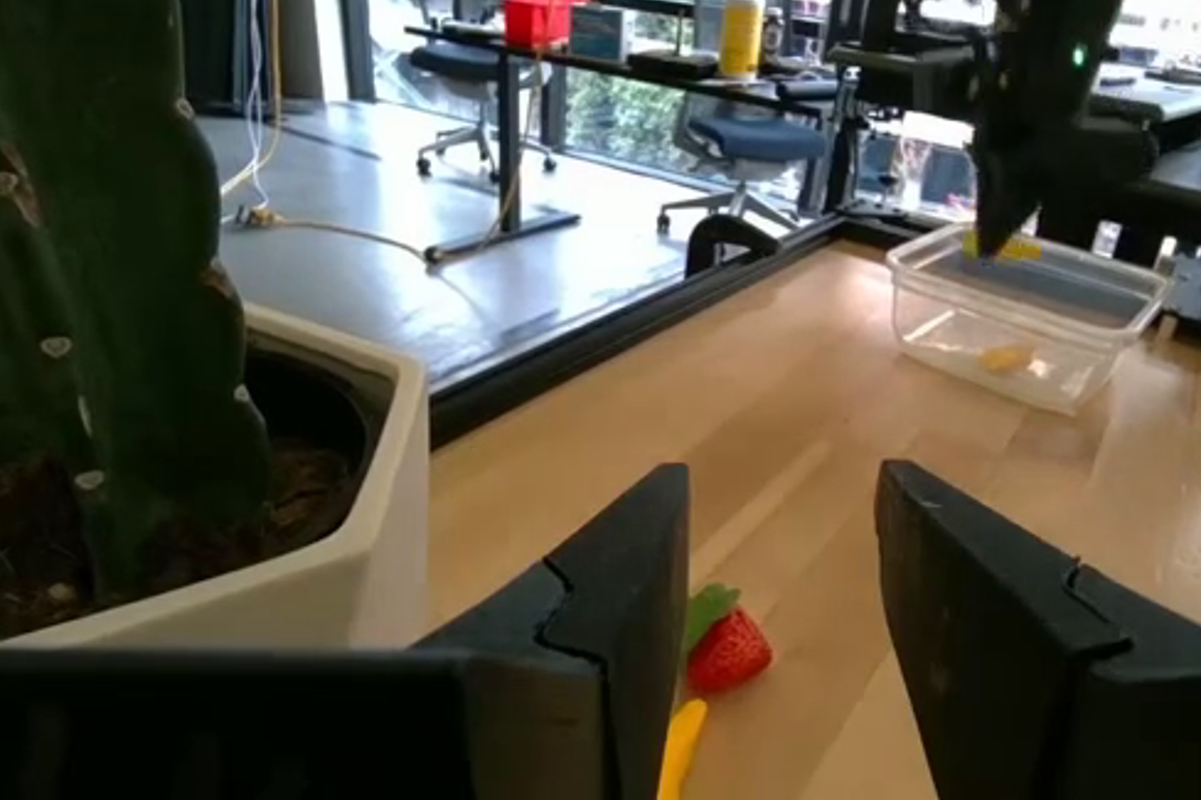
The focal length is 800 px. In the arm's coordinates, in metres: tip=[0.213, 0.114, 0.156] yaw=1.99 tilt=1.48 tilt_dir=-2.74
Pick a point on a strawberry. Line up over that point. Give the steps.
Strawberry: pixel (727, 648)
Spot straight below the gripper: below the picture
Error right in the picture ≈ 0.014 m
Error up in the picture ≈ 0.130 m
Picture right, in the arm's axes = (cos(yaw), sin(yaw)) = (cos(1.99), sin(1.99)) = (-0.407, 0.913)
Picture up, in the arm's axes = (-sin(yaw), cos(yaw)) = (-0.913, -0.407)
Move = error right × picture right + error up × picture up = 0.014 × (-0.407, 0.913) + 0.130 × (-0.913, -0.407) = (-0.124, -0.040) m
Target = tip + move = (0.213, 0.114) + (-0.124, -0.040) = (0.089, 0.074) m
Distance to move = √((-0.124)² + (-0.040)²) = 0.130 m
Lined up to begin with (within 0.02 m)? 0.130 ≥ 0.02, so no
